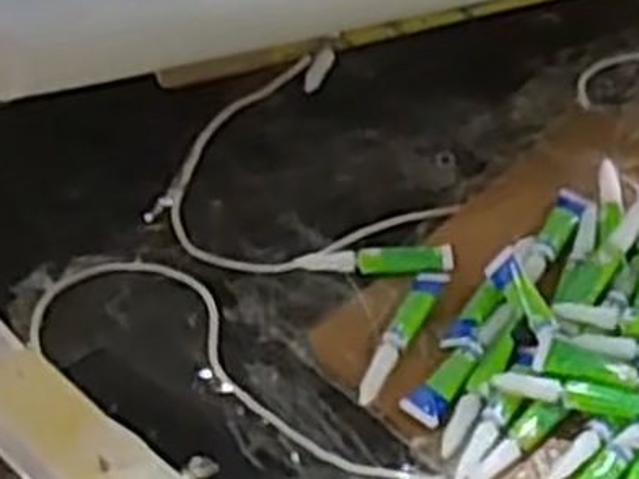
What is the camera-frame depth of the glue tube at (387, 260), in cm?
64.3
